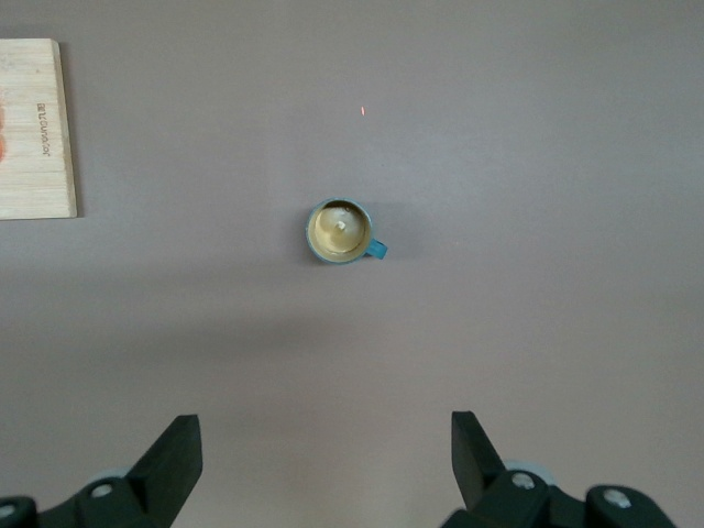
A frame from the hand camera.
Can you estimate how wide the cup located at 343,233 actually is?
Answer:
My estimate is 0.091 metres.
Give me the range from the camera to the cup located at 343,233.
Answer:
Its depth is about 0.613 metres.
